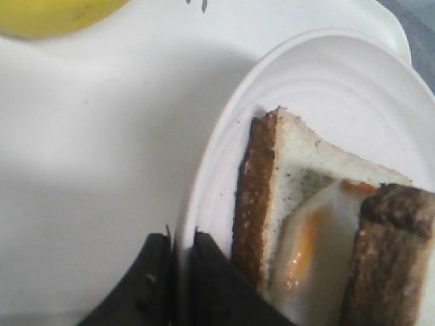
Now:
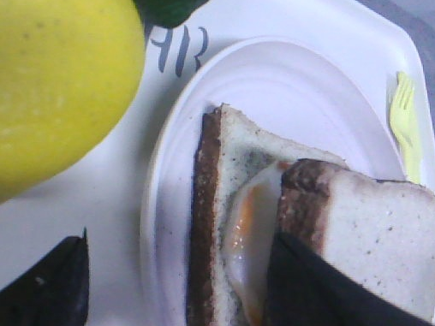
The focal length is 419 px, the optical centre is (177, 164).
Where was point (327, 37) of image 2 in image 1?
[318, 9]
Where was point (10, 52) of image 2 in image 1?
out of view
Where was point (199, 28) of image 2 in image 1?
out of view
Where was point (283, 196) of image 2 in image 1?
moved
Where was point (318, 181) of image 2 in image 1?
moved
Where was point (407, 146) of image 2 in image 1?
hidden
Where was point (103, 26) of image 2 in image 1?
out of view
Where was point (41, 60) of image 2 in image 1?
out of view
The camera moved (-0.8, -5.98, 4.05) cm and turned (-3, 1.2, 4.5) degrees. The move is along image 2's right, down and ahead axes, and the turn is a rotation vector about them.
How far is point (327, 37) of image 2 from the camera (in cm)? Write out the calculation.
Same point in image 1: (318, 9)
Lens distortion: small
Without the rotation = (318, 9) rotated by (3, -1.2, -4.5) degrees = (298, -26)
Disparity in y = -26 - 37 = -63 px
Pixels from centre = -26 - 164 = -190 px
Depth = (focal length * move down - pixels from centre * move ahead) / disparity = (419 * (-5.98) - (-190) * 4.05) / (-63) = (-2505.62 - (-769.5)) / (-63) = -1736.12 / (-63) = 27.6 cm
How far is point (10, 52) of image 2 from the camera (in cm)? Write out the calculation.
Same point in image 1: out of view, so can't triangulate
Estimated depth: about 8.6 cm
